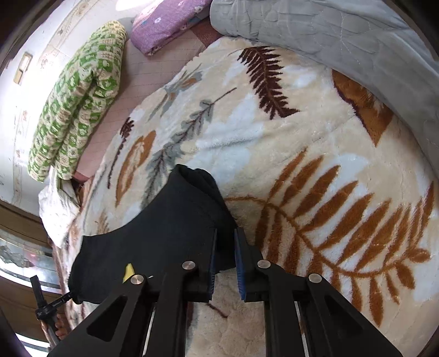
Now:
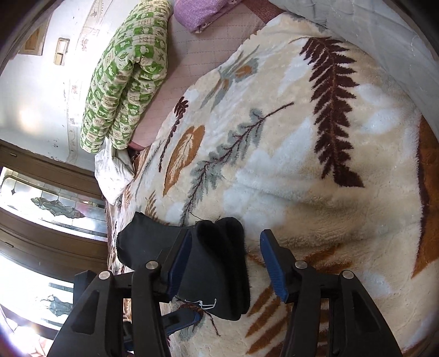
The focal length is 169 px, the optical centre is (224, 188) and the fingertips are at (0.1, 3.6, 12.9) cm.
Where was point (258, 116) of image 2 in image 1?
[208, 103]
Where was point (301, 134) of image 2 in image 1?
[246, 102]
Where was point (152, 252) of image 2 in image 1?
[112, 269]
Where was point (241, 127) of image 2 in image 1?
[193, 115]
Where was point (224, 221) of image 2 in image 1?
[196, 170]
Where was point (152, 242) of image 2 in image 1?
[109, 259]
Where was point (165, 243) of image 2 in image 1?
[123, 248]
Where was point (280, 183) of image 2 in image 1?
[239, 131]
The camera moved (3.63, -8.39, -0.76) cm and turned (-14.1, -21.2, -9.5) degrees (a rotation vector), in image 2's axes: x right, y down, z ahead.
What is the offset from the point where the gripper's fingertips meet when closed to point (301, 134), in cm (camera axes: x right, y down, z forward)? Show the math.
Same point in image 1: (246, 102)
Lens distortion: too large to triangulate
Depth ≈ 13.8 cm
Right of the camera ≈ 7.1 cm
Down from the camera ≈ -5.0 cm
From the fingertips = (right, down, depth) - fingertips = (7.1, -5.0, 13.8) - (0.1, 3.6, 12.9) = (7.0, -8.6, 0.9) cm
Would closing now pinch that exact spot? no
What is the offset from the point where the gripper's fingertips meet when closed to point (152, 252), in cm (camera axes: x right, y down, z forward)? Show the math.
Same point in image 1: (112, 269)
Lens distortion: large, but it mostly cancels out here
Corrected for the turn = (112, 269) rotated by (14.1, 21.2, 9.5) degrees = (185, 204)
Parallax in y = 204 - 252 = -48 px
Pixels from centre = 204 - 188 = 16 px
Depth = (focal length * move down - pixels from centre * move ahead) / parallax = (169 * (-8.39) - 16 * (-0.76)) / (-48) = (-1417.91 - (-12.16)) / (-48) = -1405.75 / (-48) = 29.3 cm
Right of the camera ≈ -14.0 cm
Down from the camera ≈ 12.5 cm
From the fingertips = (right, down, depth) - fingertips = (-14.0, 12.5, 29.3) - (0.1, 3.6, 12.9) = (-14.1, 8.9, 16.4) cm
Would closing now pinch that exact spot? no
